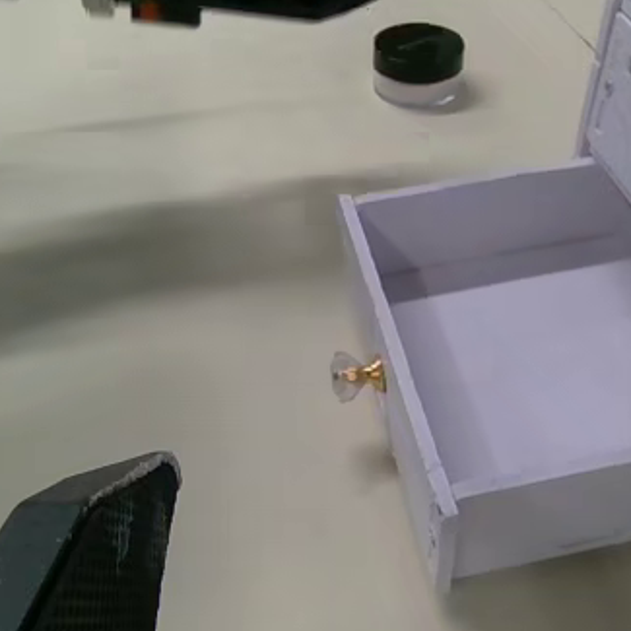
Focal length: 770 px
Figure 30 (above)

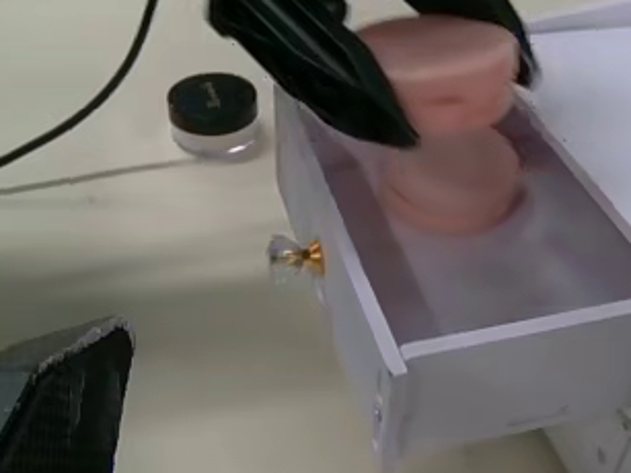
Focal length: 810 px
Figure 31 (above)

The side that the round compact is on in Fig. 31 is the left.
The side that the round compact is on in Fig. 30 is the right.
